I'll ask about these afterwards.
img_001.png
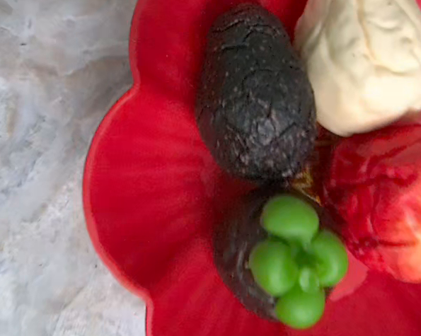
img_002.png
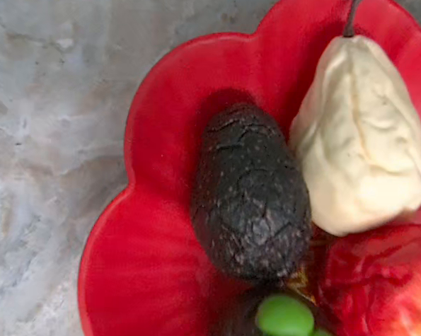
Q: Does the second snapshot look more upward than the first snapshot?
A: yes
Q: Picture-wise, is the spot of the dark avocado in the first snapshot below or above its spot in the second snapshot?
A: above
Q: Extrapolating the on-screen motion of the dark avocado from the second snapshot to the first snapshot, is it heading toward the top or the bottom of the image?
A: the top
